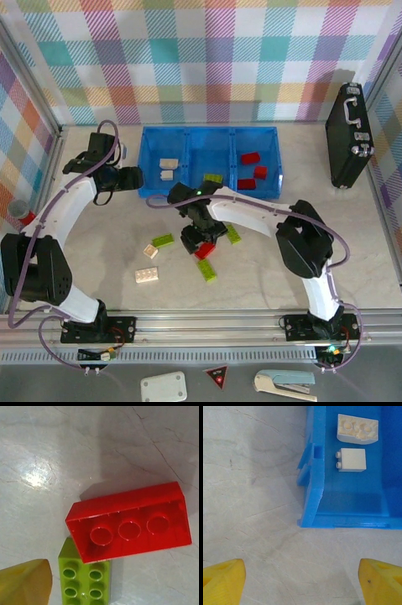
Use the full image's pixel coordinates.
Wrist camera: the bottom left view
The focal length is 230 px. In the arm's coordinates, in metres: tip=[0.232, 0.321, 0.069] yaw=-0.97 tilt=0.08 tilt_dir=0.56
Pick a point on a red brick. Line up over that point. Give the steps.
Red brick: at (128, 527)
Where the gripper would land: (131, 526)
Offset right in the image ≈ -0.001 m
Offset up in the image ≈ -0.002 m
Image right, in the arm's axes = (cos(yaw), sin(yaw)) = (cos(-0.97), sin(-0.97)) = (0.565, -0.825)
Image up, in the arm's axes = (-sin(yaw), cos(yaw)) = (0.825, 0.565)
Move = offset right × image right + offset up × image up = -0.001 × (0.565, -0.825) + (-0.002) × (0.825, 0.565) = (-0.002, 0.000) m
New position = tip + move = (0.232, 0.321) + (-0.002, 0.000) = (0.230, 0.321) m
Distance to move = √((-0.002)² + 0.000²) = 0.002 m
Lined up before the move (within 0.02 m)? 0.002 < 0.02, so yes
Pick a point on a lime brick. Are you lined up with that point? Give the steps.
Lime brick: at (84, 588)
Where the gripper would land: (131, 526)
Offset right in the image ≈ -0.032 m
Offset up in the image ≈ -0.050 m
Image right, in the arm's axes = (cos(yaw), sin(yaw)) = (cos(-0.97), sin(-0.97)) = (0.565, -0.825)
Image up, in the arm's axes = (-sin(yaw), cos(yaw)) = (0.825, 0.565)
Move = offset right × image right + offset up × image up = -0.032 × (0.565, -0.825) + (-0.050) × (0.825, 0.565) = (-0.059, -0.002) m
New position = tip + move = (0.232, 0.321) + (-0.059, -0.002) = (0.173, 0.319) m
Distance to move = √((-0.059)² + (-0.002)²) = 0.059 m
Lined up (within 0.02 m)? 0.059 ≥ 0.02, so no
